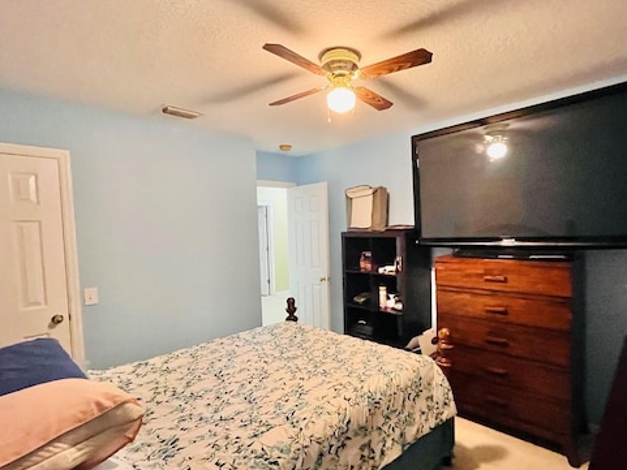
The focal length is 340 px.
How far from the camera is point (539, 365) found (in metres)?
2.05

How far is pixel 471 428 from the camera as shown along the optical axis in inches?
93.5

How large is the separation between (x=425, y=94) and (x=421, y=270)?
154cm

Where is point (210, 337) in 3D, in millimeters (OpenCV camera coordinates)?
(-950, 982, 3378)

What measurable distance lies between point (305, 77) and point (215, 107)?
35.5 inches

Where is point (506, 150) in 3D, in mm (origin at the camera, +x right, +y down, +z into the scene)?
(1351, -589, 2269)

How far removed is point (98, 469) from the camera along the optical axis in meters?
0.92

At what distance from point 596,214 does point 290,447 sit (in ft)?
6.99

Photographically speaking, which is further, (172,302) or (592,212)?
(172,302)

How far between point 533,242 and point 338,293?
230 centimetres

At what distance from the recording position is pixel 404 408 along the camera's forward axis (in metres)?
1.70

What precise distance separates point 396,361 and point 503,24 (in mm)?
1799

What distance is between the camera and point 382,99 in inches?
77.2

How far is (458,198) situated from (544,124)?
2.44 feet

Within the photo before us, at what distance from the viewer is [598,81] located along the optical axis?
2.12 m

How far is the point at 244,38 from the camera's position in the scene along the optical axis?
5.73ft

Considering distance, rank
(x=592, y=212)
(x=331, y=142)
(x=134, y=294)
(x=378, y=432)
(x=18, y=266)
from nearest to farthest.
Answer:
(x=378, y=432)
(x=592, y=212)
(x=18, y=266)
(x=134, y=294)
(x=331, y=142)

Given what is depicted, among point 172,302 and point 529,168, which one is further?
point 172,302

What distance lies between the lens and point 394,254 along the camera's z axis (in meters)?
3.48

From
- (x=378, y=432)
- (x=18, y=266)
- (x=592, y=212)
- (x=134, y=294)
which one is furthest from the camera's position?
(x=134, y=294)

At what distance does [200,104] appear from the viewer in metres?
2.70

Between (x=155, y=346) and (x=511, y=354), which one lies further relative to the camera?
(x=155, y=346)

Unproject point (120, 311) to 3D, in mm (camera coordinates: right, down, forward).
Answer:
(-1478, 605, 2866)
